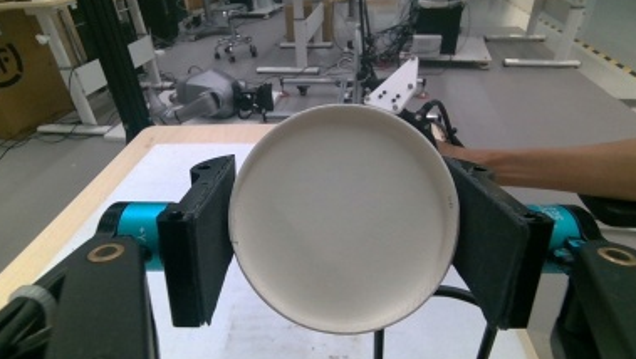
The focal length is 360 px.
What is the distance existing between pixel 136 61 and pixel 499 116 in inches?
91.84

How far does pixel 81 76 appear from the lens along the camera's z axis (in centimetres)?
190.7

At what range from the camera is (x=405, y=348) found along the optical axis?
12.68 inches

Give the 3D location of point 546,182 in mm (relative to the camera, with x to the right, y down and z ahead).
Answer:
(267, 3, 433)

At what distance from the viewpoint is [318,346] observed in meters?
0.324

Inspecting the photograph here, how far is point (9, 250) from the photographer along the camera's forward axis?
127.0cm

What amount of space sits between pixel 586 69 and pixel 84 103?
337.1cm

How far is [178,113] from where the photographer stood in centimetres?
201.0

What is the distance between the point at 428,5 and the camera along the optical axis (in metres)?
2.736

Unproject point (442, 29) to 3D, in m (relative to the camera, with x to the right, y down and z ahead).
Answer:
(0.955, -1.160, 2.823)

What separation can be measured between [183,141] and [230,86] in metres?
1.518

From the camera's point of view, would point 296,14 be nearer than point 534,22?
Yes

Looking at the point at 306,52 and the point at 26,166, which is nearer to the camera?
the point at 26,166

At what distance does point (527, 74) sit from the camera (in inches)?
106.20

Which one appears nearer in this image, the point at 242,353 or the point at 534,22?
the point at 242,353

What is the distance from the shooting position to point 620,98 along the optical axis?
2265mm

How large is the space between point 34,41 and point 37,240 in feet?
7.193

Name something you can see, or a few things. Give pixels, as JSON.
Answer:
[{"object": "cup", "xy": [344, 217]}]
